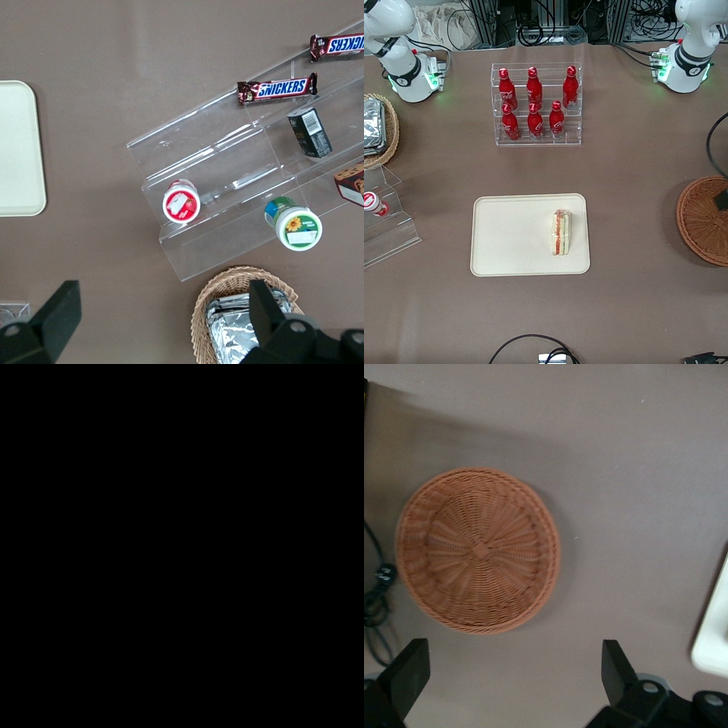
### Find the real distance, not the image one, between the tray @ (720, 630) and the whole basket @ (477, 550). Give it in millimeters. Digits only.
469

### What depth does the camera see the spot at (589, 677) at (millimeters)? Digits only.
584

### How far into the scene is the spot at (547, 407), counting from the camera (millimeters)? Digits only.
512

